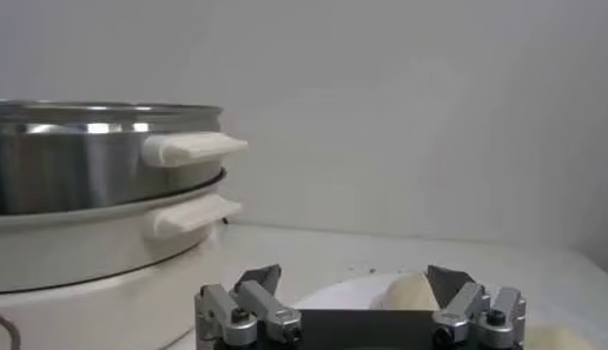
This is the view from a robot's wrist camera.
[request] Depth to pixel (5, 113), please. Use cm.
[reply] 26.7
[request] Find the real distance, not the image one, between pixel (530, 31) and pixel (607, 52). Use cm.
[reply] 11.6
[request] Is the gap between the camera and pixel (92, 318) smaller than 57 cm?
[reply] yes
